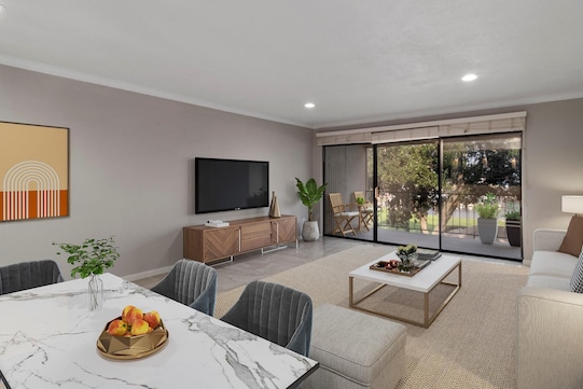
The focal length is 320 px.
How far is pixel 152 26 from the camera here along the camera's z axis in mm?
2530

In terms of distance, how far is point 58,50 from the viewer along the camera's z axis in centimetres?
301

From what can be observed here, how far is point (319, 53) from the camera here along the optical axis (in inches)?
121

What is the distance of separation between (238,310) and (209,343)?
0.54 metres

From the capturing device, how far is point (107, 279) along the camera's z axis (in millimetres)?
2178

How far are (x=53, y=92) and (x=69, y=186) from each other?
106 centimetres

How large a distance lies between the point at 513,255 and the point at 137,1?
6016mm

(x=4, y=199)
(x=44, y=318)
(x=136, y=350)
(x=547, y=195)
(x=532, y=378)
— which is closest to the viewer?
(x=136, y=350)

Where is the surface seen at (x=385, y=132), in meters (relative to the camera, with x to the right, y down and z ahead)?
(1.81, -1.21, 6.13)

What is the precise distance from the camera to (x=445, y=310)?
3.28m

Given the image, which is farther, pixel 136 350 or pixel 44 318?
pixel 44 318

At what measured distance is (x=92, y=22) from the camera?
2474mm

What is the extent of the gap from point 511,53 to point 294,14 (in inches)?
87.1

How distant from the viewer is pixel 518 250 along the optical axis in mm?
5311

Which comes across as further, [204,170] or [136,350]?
[204,170]

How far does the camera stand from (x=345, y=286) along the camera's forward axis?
4.06 m

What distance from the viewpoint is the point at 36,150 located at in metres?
3.41

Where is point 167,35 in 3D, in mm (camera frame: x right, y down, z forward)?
(-1045, -1349, 2678)

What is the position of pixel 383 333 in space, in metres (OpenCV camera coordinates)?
(0.58, 0.88, 2.06)

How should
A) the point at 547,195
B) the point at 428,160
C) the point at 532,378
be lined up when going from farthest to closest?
the point at 428,160, the point at 547,195, the point at 532,378

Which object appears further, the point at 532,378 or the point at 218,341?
the point at 532,378

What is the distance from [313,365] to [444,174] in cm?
534

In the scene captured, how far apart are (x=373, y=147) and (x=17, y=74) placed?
5632mm
